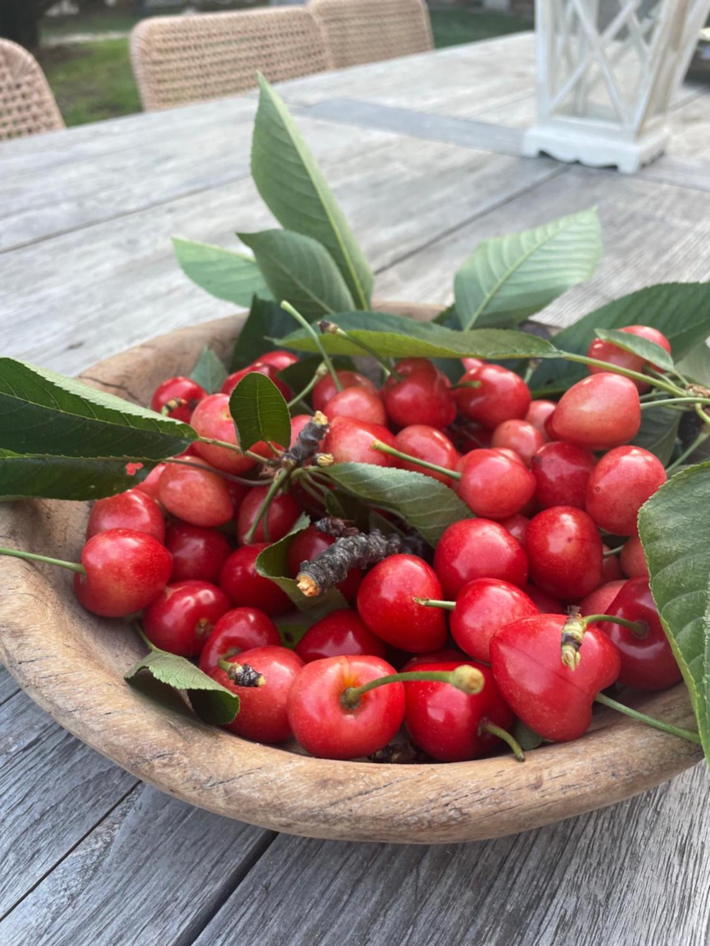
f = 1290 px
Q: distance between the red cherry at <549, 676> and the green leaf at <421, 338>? 9.0 cm
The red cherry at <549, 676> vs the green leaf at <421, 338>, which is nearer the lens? the red cherry
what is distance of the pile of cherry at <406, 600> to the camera 28.9 cm
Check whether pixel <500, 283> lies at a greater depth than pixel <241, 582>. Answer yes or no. yes
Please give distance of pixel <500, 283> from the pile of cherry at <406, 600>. 11.3 cm
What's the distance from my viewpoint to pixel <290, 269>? 34.6 cm
